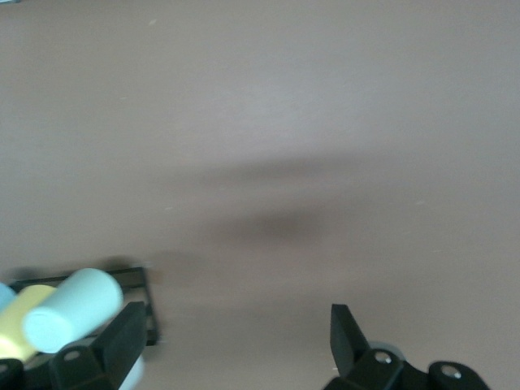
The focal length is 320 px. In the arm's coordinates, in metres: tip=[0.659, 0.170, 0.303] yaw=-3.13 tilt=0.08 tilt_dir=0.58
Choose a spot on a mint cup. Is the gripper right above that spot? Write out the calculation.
Mint cup: pixel (74, 309)
Going straight down, the gripper lands at: (266, 204)
Offset right in the picture ≈ -0.214 m
Offset up in the picture ≈ -0.094 m
Picture right, in the arm's axes = (cos(yaw), sin(yaw)) = (cos(-3.13), sin(-3.13)) = (-1.000, -0.012)
Picture up, in the arm's axes = (-sin(yaw), cos(yaw)) = (0.012, -1.000)
Move = offset right * picture right + offset up * picture up = -0.214 * (-1.000, -0.012) + (-0.094) * (0.012, -1.000) = (0.213, 0.097) m
Target = tip + move = (0.659, 0.170) + (0.213, 0.097) = (0.872, 0.267) m
Distance to move = sqrt(0.213^2 + 0.097^2) = 0.234 m
Lined up (within 0.02 m)? 0.234 >= 0.02, so no
